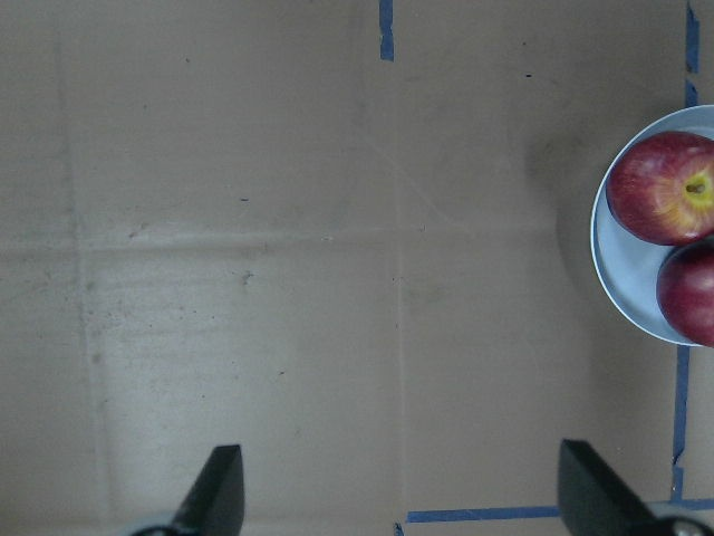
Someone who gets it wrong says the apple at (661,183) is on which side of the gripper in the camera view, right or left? left
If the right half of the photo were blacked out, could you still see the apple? no
